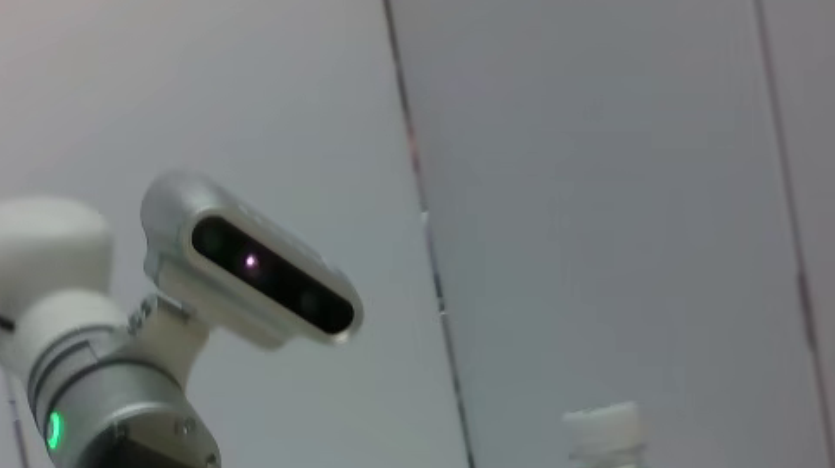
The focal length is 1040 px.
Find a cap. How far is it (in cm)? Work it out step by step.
Position in the image: (605, 430)
Opposite edges: (572, 436), (640, 423)
Span in pixels = sqrt((640 - 572)^2 + (436 - 423)^2) = 69 px
Physical span: about 2.8 cm
Distance from the camera = focal length * physical span / span in pixels = 1040 * 2.8 / 69 = 42.2 cm
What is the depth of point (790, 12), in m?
0.618
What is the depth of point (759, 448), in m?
0.705
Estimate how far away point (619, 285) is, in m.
0.789
